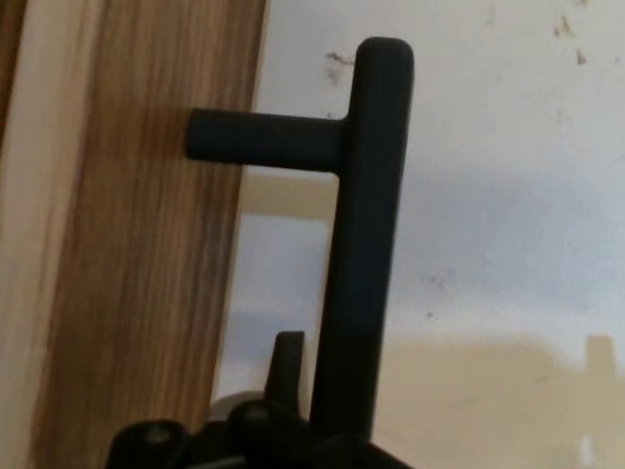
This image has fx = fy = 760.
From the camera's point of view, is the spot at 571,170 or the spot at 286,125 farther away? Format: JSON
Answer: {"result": "spot at 571,170"}
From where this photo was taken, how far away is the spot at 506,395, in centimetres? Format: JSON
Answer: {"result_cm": 23.7}
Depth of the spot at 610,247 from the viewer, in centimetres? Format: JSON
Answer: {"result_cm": 23.5}
